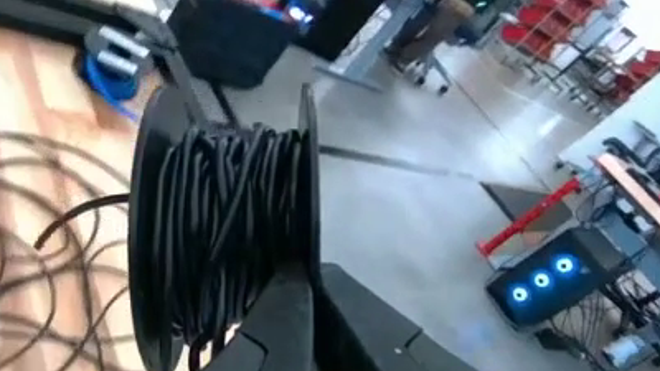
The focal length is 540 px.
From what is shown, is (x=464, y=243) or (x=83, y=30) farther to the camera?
(x=464, y=243)

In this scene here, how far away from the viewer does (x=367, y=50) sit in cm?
335.4

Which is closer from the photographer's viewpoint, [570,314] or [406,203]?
[406,203]

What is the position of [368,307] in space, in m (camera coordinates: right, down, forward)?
(0.006, 0.019, 0.082)

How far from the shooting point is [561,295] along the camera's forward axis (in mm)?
2477

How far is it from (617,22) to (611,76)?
1.481 feet

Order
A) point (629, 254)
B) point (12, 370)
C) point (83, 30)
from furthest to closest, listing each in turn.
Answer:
1. point (629, 254)
2. point (83, 30)
3. point (12, 370)

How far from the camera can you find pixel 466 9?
328.8 centimetres

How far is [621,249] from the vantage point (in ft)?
8.928

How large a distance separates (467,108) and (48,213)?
459.9 centimetres

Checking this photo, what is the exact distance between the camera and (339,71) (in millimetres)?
3380

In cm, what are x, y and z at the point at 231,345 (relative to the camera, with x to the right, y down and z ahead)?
(-1.3, 2.1, 6.7)

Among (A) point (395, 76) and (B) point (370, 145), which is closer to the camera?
(B) point (370, 145)

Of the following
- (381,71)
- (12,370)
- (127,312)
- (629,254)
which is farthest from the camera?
(381,71)

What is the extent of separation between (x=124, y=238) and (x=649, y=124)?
497.8 centimetres

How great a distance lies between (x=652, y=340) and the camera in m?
3.014

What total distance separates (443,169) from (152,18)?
293.9 centimetres

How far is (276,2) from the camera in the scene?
2373mm

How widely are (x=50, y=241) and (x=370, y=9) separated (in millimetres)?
3079

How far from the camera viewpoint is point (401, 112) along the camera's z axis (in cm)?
361.7

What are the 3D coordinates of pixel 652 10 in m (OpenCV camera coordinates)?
(2.601, -1.422, 4.720)

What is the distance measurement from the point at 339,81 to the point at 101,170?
294.4 cm

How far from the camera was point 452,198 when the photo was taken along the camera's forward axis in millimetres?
3150
